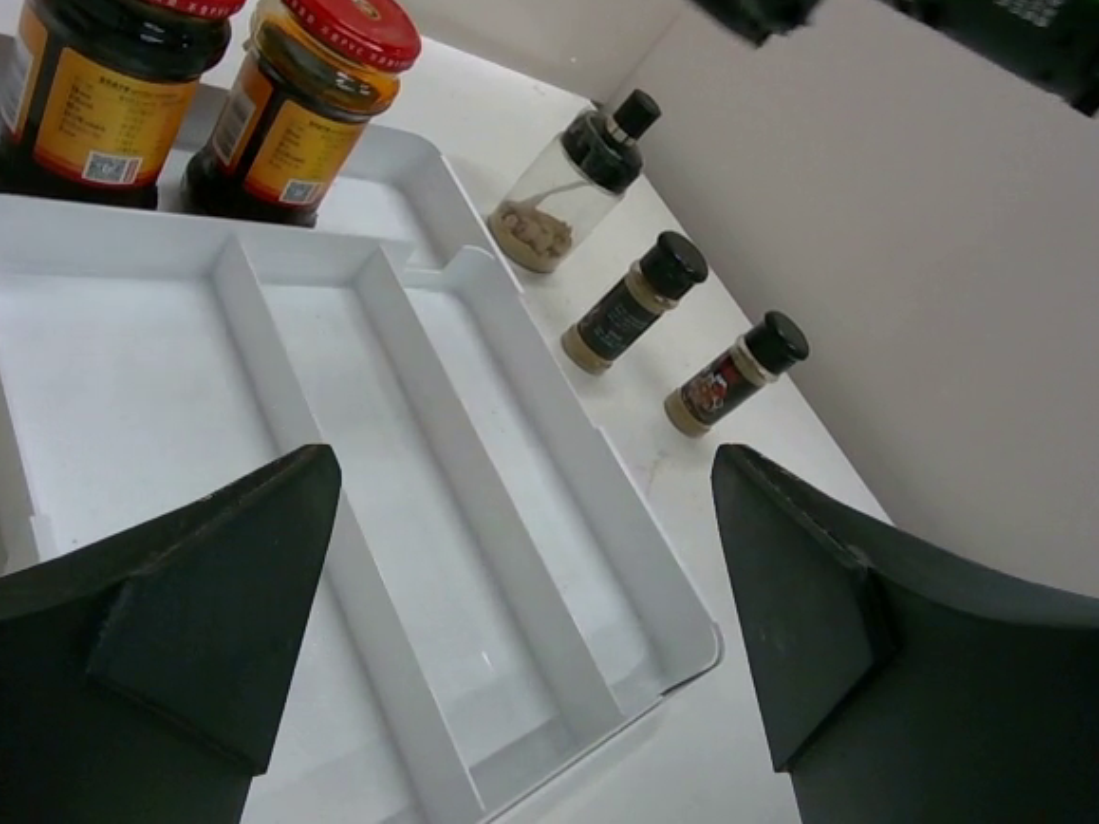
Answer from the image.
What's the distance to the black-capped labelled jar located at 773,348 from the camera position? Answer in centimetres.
49.5

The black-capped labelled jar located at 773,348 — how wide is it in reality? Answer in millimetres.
34

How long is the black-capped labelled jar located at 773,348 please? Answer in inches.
4.4

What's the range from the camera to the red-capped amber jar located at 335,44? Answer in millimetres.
292

